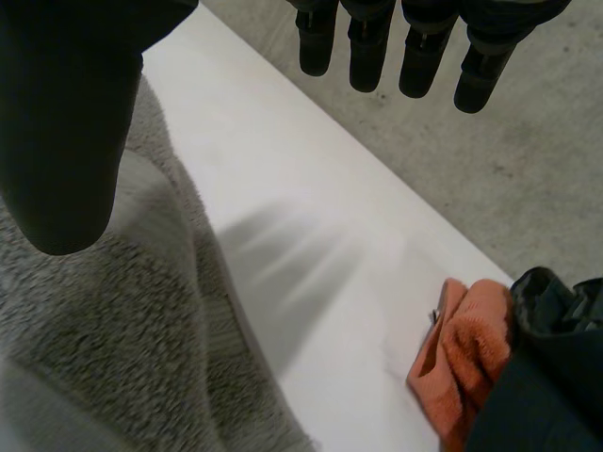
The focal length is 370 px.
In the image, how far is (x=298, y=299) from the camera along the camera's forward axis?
0.840 ft

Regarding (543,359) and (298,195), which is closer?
(543,359)

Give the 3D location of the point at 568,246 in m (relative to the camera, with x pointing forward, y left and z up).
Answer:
(0.530, -0.390, -0.034)

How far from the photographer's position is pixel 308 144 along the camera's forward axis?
0.479 m

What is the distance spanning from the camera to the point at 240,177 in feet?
1.085

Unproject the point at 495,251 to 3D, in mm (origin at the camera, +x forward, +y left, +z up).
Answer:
(577, -308, -45)

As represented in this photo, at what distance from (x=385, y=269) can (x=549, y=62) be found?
368mm

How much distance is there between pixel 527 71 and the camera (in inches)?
19.14

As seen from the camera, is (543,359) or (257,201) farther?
(257,201)

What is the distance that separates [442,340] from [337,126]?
0.416 meters

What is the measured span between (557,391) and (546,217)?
0.393m

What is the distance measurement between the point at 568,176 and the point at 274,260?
461 millimetres

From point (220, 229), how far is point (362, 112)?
412 mm

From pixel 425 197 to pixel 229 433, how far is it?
507 mm

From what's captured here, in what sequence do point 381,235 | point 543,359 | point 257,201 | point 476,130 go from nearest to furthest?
point 543,359
point 257,201
point 381,235
point 476,130

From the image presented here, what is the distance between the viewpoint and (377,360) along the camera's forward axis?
0.257 m

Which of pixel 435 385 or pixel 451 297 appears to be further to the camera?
pixel 451 297

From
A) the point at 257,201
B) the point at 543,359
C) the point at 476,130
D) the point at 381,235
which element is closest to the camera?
the point at 543,359

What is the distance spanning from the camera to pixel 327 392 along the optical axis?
0.215 metres

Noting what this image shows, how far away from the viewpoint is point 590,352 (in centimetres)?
19.7

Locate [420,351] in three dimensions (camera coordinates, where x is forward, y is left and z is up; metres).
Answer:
(0.283, -0.094, -0.099)

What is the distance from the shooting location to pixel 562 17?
45.2cm

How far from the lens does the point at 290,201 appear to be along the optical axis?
344 millimetres
